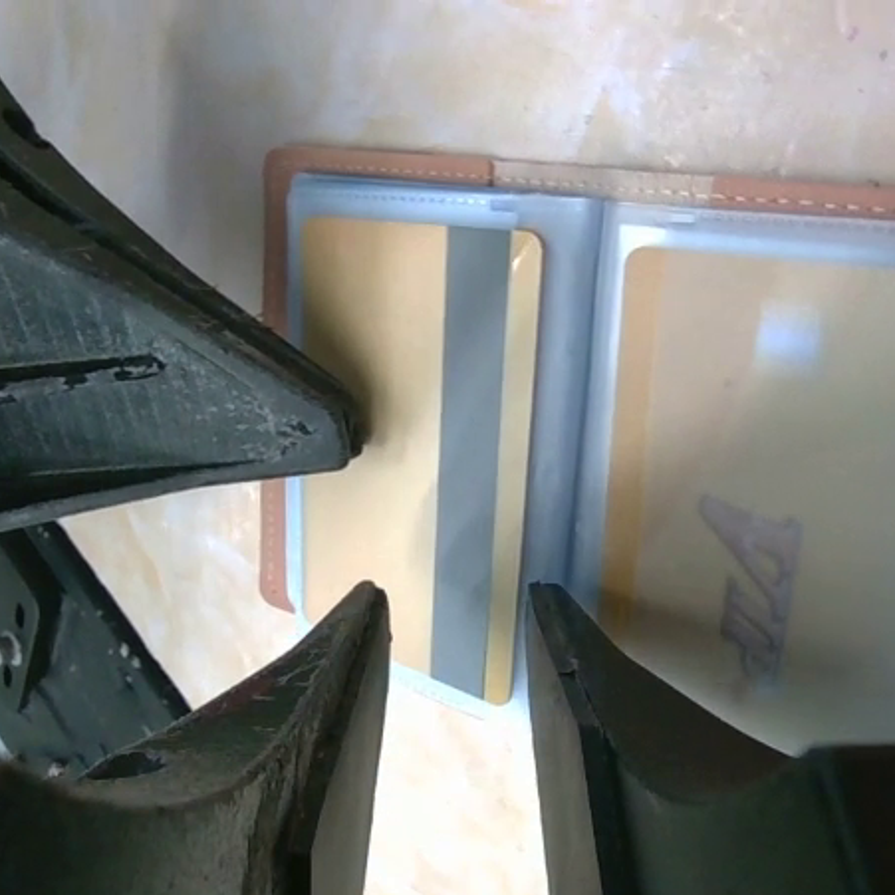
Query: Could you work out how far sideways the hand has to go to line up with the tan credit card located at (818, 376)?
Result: right by 5.2 cm
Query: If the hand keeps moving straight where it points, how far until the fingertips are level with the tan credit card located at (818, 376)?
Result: 1.0 cm
